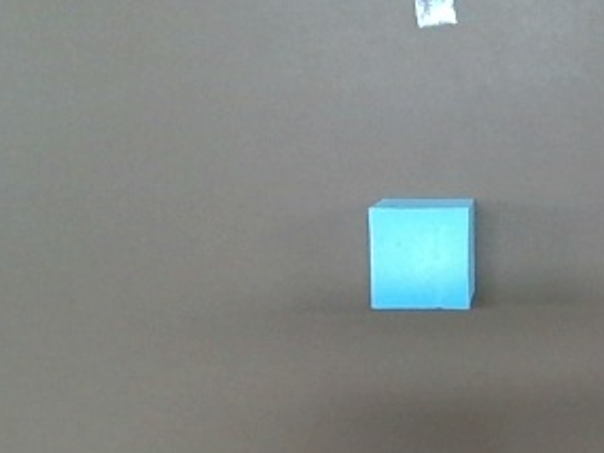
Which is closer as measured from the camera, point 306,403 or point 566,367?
point 566,367

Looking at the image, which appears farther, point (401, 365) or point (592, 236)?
point (401, 365)

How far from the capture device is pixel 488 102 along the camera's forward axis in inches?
20.37

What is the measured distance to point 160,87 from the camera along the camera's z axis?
1.867ft

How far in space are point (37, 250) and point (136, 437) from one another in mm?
148

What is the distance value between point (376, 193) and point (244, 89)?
0.355 ft

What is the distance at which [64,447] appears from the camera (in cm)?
62.9

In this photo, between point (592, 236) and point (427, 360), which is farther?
point (427, 360)

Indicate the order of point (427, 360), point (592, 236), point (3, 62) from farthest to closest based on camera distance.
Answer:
1. point (3, 62)
2. point (427, 360)
3. point (592, 236)

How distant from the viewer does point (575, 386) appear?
0.529 meters

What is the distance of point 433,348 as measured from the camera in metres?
0.550

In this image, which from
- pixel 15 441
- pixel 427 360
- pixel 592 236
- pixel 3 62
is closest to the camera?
pixel 592 236

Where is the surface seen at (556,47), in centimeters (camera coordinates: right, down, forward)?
(15.9, -11.3, 50.2)

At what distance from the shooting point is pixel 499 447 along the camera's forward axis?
0.549m

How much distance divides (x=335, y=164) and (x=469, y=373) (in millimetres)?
167

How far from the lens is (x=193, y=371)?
23.44 inches

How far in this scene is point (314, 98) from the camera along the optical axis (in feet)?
1.788

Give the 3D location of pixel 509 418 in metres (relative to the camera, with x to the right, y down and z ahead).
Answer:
(0.142, 0.132, 0.544)

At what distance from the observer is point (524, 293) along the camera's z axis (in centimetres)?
53.0

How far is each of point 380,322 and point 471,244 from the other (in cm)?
9.0

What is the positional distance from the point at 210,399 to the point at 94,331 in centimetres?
9.4

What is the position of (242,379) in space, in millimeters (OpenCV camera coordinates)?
(-40, 108, 587)

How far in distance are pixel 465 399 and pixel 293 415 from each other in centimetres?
12.2
